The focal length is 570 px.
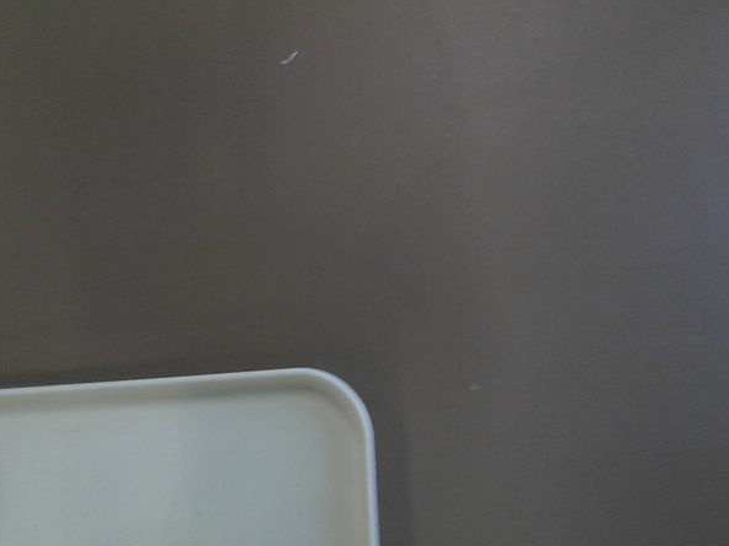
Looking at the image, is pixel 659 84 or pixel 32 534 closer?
pixel 32 534

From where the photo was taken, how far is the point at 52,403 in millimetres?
283

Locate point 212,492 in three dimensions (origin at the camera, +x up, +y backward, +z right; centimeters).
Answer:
(-10.6, -27.4, -7.3)

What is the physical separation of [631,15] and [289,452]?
28.7cm

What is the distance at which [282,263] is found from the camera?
11.47 inches

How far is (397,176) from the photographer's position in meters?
0.295

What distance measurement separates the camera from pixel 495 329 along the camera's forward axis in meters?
0.280

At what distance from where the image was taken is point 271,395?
11.01 inches

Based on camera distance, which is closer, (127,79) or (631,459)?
(631,459)

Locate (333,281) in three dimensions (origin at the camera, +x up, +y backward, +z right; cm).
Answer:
(-0.4, -28.8, -1.6)

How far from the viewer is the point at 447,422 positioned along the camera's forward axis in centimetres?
27.4

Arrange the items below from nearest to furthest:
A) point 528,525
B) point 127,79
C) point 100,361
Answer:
1. point 528,525
2. point 100,361
3. point 127,79

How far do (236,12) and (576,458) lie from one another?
0.961 feet

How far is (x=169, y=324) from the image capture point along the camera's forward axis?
0.289 metres

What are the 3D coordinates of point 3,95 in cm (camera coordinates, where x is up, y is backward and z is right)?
(10.1, -31.7, -20.4)

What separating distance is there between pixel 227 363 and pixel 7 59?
0.219 m

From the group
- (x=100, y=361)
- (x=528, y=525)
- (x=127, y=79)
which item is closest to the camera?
(x=528, y=525)

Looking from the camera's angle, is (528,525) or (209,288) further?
(209,288)

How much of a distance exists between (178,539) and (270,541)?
0.147ft

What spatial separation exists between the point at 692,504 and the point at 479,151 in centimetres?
19.5

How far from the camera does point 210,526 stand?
0.889 ft

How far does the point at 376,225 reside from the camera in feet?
0.957

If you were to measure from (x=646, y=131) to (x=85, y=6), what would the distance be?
316mm
